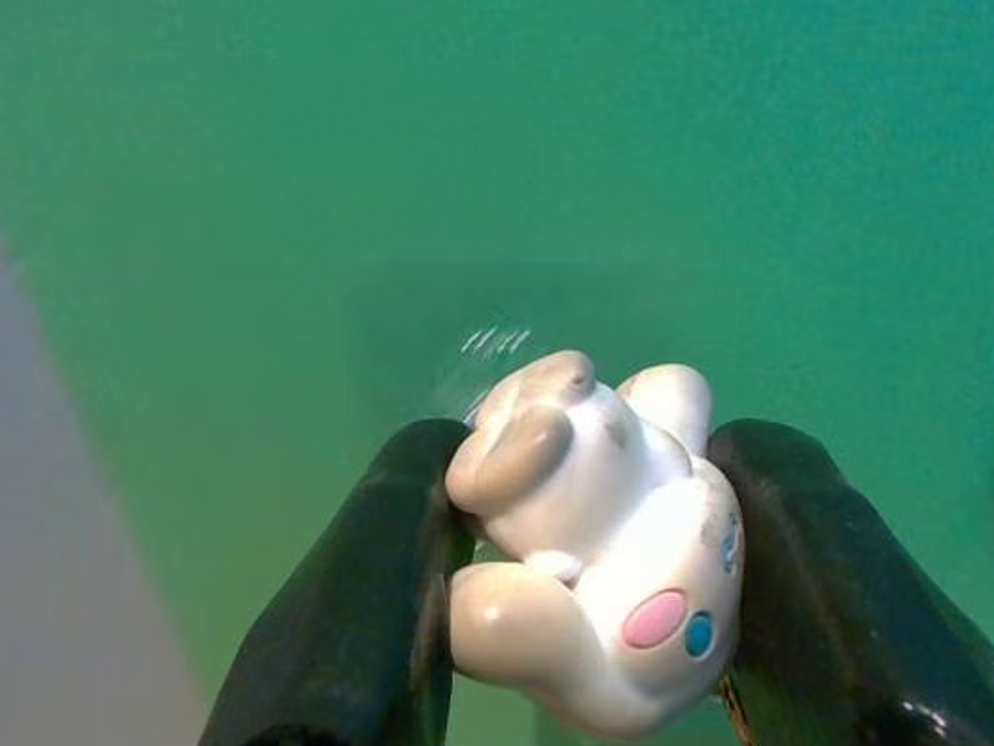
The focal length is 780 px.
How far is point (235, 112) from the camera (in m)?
0.108
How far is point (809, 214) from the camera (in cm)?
9.8
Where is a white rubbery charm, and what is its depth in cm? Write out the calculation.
Location: (584, 478)
Endpoints: (591, 363), (600, 734)
Apparent size = √((600 − 591)² + (734 − 363)²) = 371 px
True size ≈ 3.8 cm
Distance = focal length × true size ÷ apparent size = 780 × 3.8 ÷ 371 = 8.0 cm
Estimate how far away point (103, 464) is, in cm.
16.2
